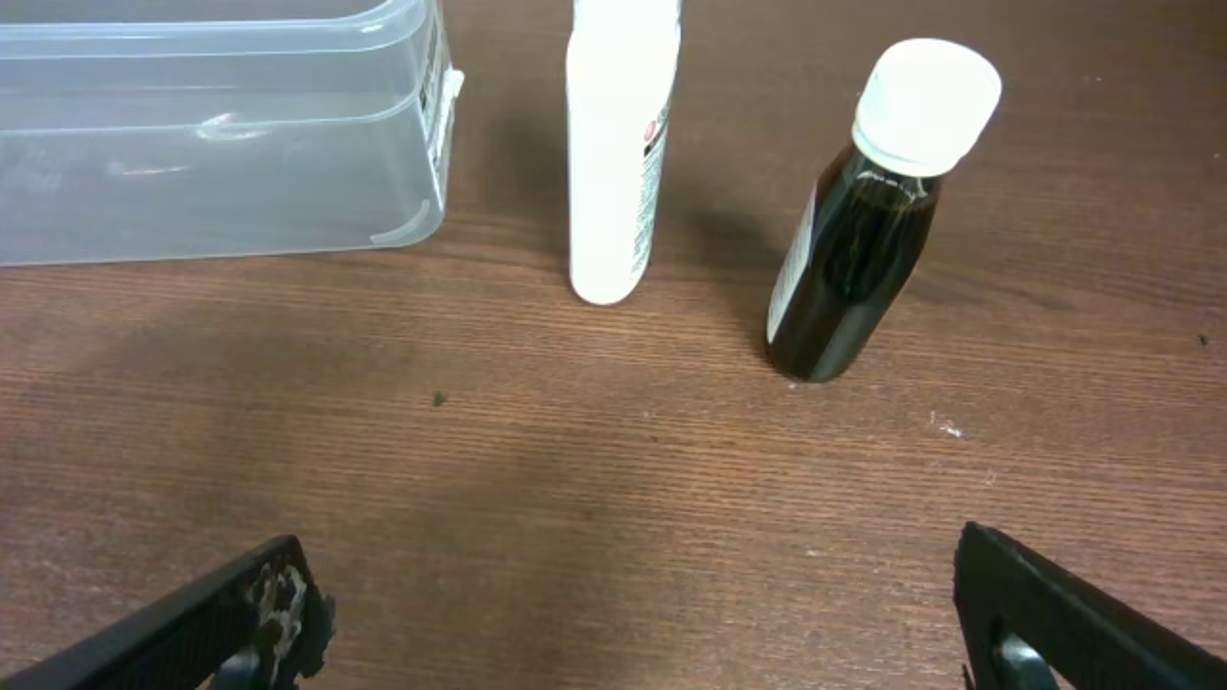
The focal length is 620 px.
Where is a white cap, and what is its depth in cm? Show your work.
Pixel: (930, 96)
Opposite edges: (893, 171), (956, 45)
Span in the image = √((956 − 893)² + (171 − 45)²) = 141 px
Physical span ≈ 3.4 cm
Depth = focal length × physical span ÷ span in the image = 620 × 3.4 ÷ 141 = 15.0 cm
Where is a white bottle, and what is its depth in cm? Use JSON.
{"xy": [641, 75], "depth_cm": 16.9}
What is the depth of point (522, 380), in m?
0.229
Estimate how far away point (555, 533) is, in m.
0.197
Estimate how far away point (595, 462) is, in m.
0.211
